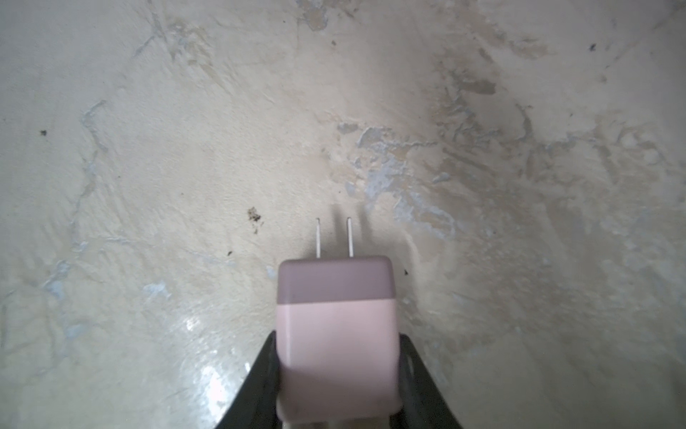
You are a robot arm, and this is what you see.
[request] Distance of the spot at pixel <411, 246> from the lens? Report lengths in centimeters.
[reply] Approximately 11.3 cm
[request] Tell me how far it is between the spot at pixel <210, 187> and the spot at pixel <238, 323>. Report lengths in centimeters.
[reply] Approximately 6.4 cm
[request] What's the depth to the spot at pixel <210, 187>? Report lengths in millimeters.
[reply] Approximately 124 mm
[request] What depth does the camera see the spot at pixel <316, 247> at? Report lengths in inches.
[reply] Approximately 4.5 in
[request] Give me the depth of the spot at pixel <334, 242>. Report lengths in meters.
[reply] Approximately 0.114 m
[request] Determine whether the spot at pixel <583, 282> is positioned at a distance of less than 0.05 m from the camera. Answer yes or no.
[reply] No
